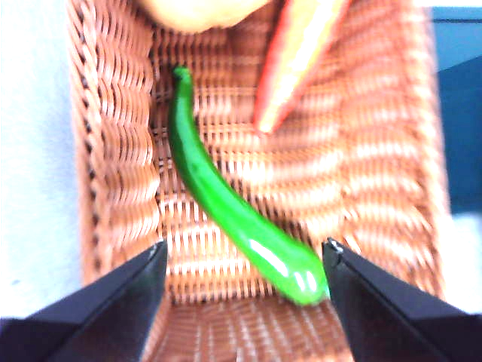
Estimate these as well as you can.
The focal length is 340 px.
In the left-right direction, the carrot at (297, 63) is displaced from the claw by 3.1 centimetres to the right.
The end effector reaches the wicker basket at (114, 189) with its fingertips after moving 6.3 centimetres to the left, 1.0 centimetres up and 3.8 centimetres forward.
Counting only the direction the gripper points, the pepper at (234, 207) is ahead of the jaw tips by 6.4 centimetres.
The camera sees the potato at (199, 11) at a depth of 18.6 centimetres.
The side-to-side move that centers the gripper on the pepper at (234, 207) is 0.7 centimetres to the left.
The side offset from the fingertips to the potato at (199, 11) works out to 2.5 centimetres to the left.
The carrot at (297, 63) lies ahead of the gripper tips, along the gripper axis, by 10.5 centimetres.
